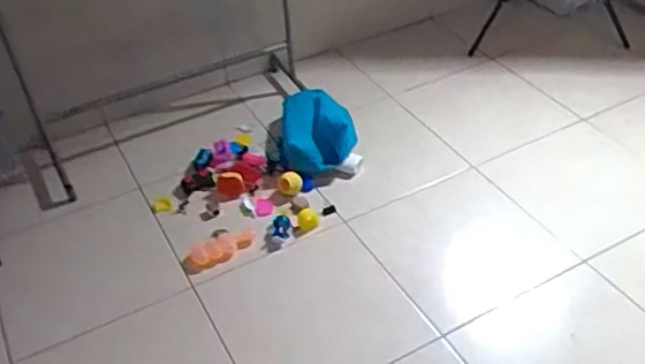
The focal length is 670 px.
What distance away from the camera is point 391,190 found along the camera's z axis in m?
1.832

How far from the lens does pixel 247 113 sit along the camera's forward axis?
85.66 inches

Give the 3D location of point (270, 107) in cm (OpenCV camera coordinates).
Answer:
(-18.0, -25.5, 229.1)

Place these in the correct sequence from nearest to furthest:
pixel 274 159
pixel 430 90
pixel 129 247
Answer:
pixel 129 247, pixel 274 159, pixel 430 90

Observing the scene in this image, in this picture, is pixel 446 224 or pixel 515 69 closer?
pixel 446 224

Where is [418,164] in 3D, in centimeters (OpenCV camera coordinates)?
(27.8, -5.2, 192.7)

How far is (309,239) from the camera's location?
5.600 ft

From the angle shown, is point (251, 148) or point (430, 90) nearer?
point (251, 148)

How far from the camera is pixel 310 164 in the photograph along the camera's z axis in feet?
6.145

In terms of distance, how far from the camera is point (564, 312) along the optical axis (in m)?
1.475

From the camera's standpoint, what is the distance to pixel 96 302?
1.578m

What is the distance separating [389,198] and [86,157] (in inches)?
36.66

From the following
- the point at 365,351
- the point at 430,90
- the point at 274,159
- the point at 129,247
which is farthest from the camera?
the point at 430,90

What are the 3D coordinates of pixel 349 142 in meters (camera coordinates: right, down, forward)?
(0.075, -0.110, 1.852)

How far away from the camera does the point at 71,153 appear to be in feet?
6.768

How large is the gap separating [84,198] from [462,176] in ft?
3.565

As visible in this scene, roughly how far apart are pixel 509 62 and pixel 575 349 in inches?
47.54

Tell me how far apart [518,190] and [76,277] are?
1.211 m

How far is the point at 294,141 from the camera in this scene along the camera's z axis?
1879mm

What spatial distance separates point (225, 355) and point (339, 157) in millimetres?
655

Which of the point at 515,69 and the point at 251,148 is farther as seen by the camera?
the point at 515,69

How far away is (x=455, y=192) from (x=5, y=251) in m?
1.216

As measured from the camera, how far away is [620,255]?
5.296 feet
